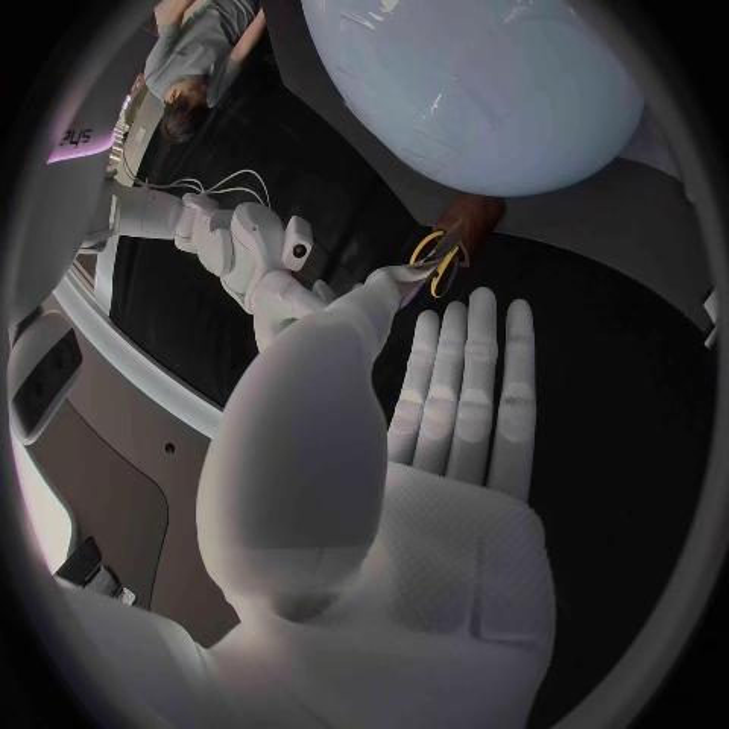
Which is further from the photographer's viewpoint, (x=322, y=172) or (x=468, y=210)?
(x=322, y=172)

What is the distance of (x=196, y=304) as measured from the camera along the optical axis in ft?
3.11

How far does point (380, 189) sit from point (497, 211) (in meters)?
0.89

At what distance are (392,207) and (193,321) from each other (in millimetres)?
1281

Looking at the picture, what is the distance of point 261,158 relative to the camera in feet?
2.47

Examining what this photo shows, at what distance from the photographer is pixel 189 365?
1.09 metres

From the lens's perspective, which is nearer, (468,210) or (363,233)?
(468,210)

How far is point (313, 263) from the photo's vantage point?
1090 mm

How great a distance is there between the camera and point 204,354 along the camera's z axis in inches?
42.87

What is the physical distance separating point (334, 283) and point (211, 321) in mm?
771

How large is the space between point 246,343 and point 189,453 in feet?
2.29

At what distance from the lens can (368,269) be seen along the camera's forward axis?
1.14 metres

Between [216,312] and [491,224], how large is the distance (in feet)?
4.29

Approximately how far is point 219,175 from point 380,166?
2.884ft

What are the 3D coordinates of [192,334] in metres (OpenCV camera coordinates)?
(-1.088, -0.153, 1.011)

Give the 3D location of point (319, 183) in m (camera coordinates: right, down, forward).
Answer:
(-0.238, -0.746, 0.883)

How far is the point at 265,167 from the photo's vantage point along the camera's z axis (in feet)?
2.55

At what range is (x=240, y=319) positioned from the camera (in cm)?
106.9

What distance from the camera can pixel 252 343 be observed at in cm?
114.7

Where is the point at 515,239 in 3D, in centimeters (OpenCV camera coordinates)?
(27.9, -18.9, 29.9)
